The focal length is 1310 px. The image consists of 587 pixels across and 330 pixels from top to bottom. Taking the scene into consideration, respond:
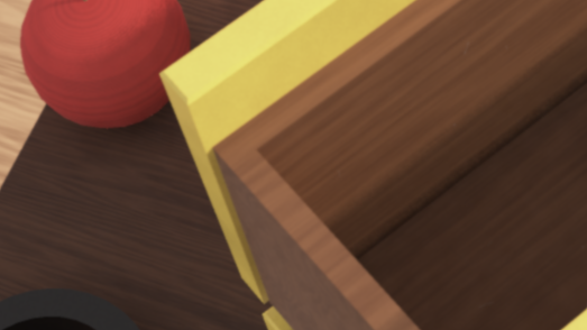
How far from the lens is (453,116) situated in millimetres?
390

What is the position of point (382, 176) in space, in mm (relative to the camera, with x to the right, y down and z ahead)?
(26, 3, 387)

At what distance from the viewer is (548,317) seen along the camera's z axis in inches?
15.80

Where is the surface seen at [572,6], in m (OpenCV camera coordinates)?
(0.083, -0.047, 0.390)

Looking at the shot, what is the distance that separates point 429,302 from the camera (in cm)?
40.9

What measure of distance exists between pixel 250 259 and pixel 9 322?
22.1 centimetres

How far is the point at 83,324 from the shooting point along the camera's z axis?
57.4 centimetres

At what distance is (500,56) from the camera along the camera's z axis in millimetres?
382

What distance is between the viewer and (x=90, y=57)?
23.14 inches

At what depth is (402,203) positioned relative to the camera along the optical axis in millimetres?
411

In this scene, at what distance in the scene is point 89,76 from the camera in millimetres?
590

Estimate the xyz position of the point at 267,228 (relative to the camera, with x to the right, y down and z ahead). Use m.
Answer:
(-0.007, 0.016, 0.337)

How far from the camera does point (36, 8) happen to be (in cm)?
60.3
